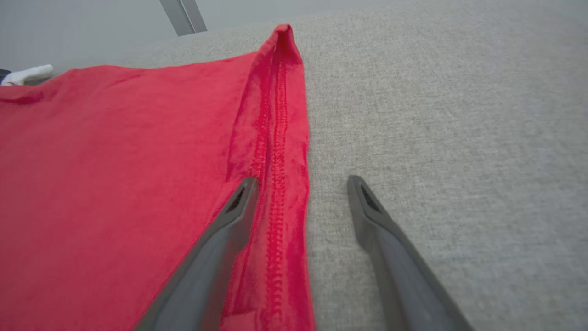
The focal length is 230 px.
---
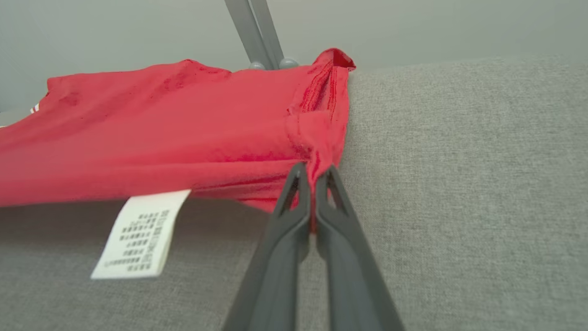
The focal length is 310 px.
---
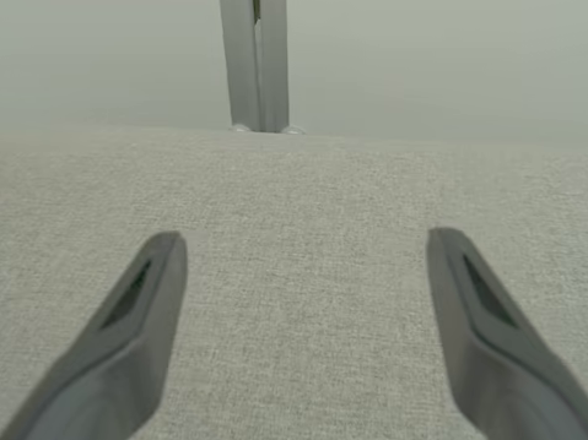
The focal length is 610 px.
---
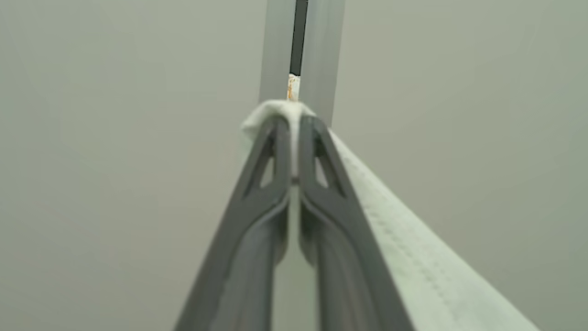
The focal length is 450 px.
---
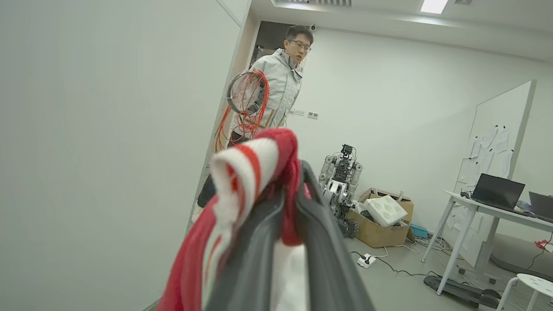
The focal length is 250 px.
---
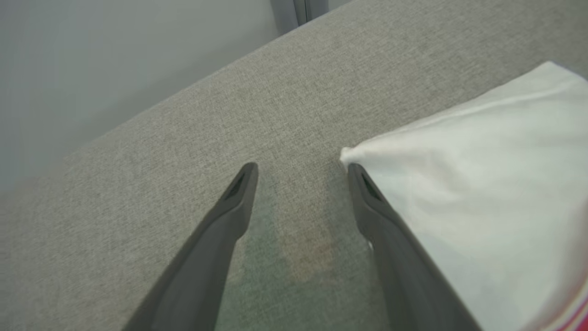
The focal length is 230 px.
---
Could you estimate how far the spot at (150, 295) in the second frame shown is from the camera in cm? Looks like 17.2 cm.
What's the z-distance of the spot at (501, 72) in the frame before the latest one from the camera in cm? I'd say 323.6 cm.
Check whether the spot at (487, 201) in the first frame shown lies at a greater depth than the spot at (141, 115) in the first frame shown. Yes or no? no
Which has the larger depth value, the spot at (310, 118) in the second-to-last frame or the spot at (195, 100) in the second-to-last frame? I'd go with the spot at (310, 118) in the second-to-last frame.
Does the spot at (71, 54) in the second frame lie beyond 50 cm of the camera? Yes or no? yes
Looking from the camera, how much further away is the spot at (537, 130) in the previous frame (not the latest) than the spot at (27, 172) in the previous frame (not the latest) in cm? By about 232.1 cm.
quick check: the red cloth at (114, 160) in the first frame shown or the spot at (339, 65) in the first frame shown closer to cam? The nearer one is the red cloth at (114, 160) in the first frame shown.
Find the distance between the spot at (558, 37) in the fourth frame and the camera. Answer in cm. That's 61.1 cm.
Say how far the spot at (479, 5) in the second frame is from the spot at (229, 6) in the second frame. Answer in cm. About 42.3 cm apart.
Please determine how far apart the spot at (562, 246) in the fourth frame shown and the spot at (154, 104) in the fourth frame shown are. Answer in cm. About 62.3 cm apart.
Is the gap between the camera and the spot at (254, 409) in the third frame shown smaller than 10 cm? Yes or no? no
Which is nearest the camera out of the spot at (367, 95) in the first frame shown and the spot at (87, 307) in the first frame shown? the spot at (87, 307) in the first frame shown
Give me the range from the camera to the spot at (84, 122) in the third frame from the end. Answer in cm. Close to 39.9 cm.
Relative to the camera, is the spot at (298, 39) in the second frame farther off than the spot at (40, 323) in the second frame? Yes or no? yes
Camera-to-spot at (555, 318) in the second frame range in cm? Somewhere near 12.2 cm.
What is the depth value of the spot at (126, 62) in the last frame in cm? I'd say 36.2 cm.
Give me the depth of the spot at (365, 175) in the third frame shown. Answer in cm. Depth: 39.1 cm.
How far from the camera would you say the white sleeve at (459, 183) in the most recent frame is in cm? I'd estimate 9.6 cm.
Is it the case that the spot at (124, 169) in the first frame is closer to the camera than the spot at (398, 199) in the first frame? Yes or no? no
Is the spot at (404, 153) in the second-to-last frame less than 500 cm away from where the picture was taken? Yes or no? yes
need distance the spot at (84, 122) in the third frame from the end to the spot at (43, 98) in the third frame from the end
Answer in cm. Around 4.0 cm.
